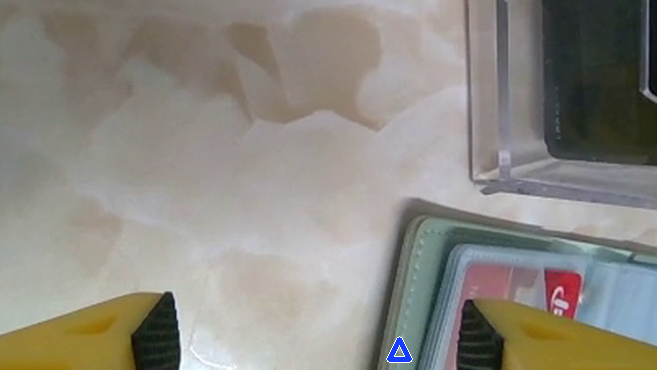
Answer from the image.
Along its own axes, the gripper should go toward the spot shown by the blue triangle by 0.020 meters to the right and 0.058 meters down.
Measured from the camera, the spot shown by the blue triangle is 0.162 meters away.
